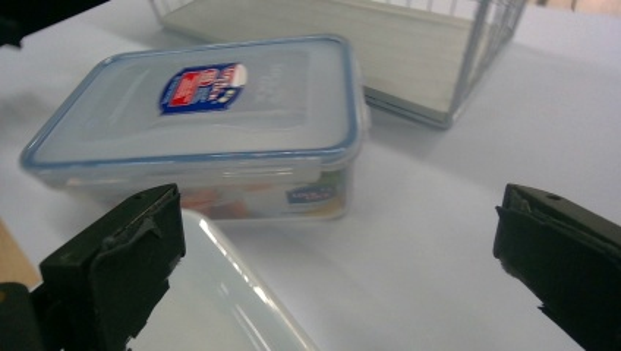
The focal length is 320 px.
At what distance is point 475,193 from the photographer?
0.212 meters

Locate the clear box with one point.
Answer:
(205, 123)

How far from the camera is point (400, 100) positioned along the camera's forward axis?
260mm

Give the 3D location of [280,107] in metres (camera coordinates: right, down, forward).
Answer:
(-0.017, -0.039, 0.184)

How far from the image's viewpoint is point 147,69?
0.745 ft

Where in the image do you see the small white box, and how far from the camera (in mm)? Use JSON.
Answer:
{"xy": [221, 300], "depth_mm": 186}

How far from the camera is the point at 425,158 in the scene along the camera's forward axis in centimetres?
23.6

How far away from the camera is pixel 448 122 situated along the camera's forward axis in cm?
24.7

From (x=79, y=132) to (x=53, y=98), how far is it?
219mm

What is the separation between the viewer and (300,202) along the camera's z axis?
0.640ft

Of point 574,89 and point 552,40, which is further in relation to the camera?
point 552,40

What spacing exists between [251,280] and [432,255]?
0.109m

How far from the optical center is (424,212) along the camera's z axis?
207mm

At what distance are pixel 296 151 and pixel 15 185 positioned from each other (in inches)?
10.38

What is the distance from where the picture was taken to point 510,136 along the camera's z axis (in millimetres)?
240

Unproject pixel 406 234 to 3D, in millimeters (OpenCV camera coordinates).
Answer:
(60, 37, 199)

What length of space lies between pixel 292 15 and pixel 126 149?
0.283 metres

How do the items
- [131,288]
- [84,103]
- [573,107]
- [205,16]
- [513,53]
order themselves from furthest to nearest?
[205,16], [513,53], [573,107], [84,103], [131,288]

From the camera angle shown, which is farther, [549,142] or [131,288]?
[549,142]
